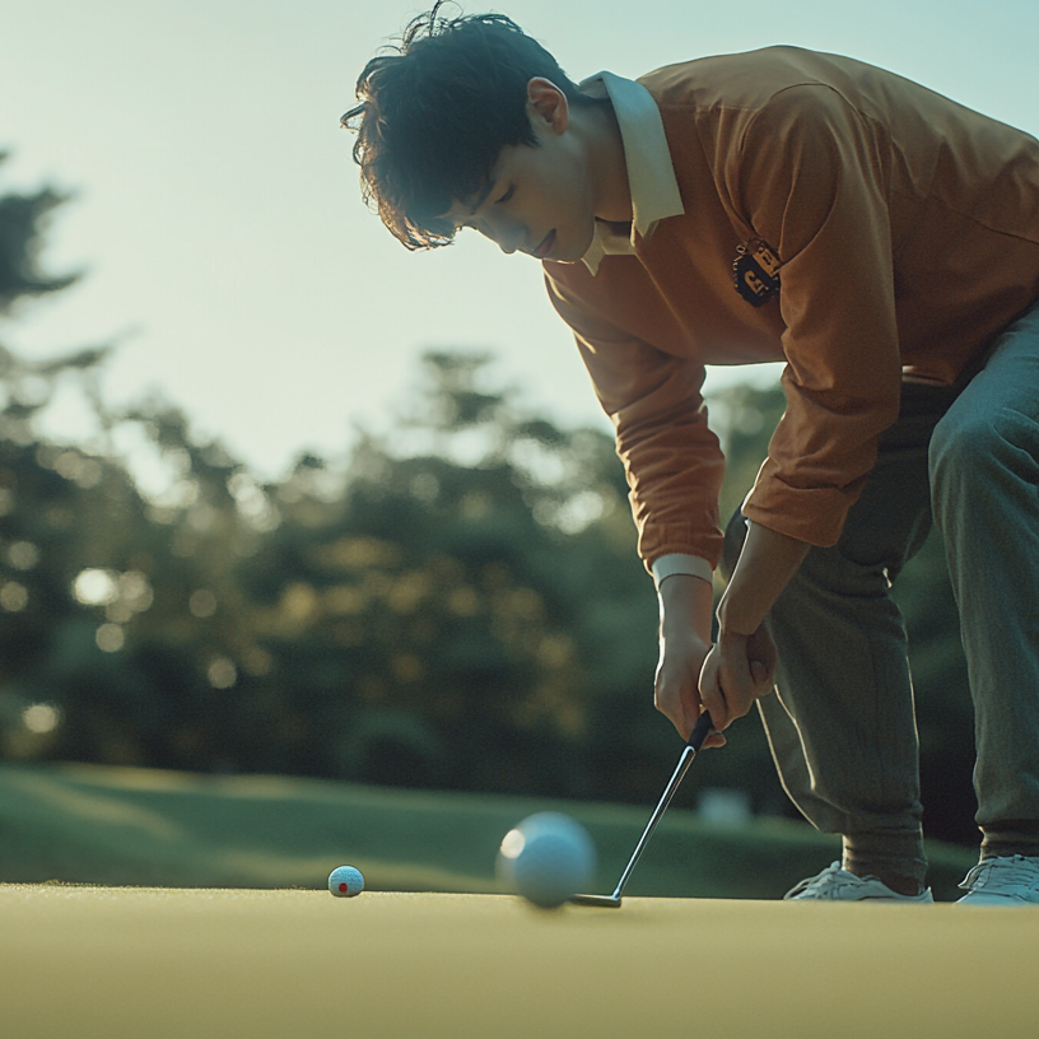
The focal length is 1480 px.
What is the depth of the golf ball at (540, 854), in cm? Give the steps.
Endpoints: (497, 860), (596, 860)
Physical span ≈ 13.7 cm
Span in the image = 596 − 497 = 99 px
Depth = focal length × physical span ÷ span in the image = 1480 × 13.7 ÷ 99 = 204.8 cm
